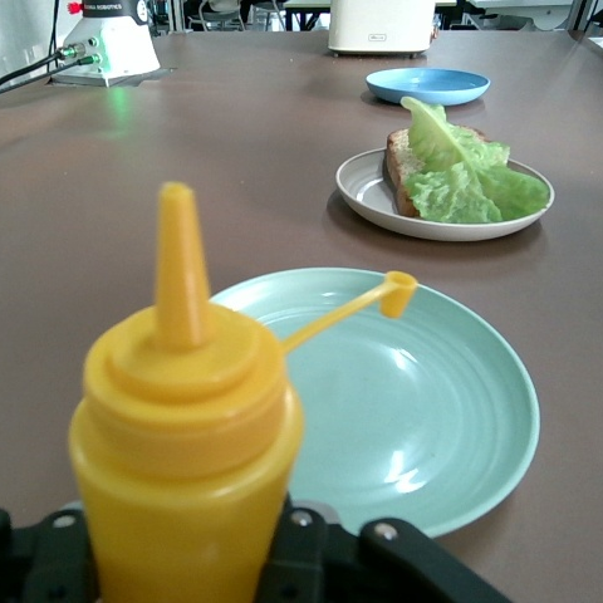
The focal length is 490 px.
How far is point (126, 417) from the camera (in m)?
0.089
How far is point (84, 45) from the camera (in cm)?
96.8
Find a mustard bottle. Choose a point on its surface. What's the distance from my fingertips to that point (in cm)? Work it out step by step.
Where the fingertips would meet: at (219, 480), depth ≈ 16.4 cm
Mustard bottle: at (185, 452), depth ≈ 8.9 cm
Ahead = object depth − fingertip depth = 8.9 − 16.4 = -7.5 cm
Right of the fingertips ≈ -0.1 cm
Down from the fingertips ≈ -3.2 cm
Total distance = √(ahead² + right² + down²) = √((-7.5)² + (-0.1)² + (-3.2)²) = 8.2 cm
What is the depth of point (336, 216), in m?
0.467
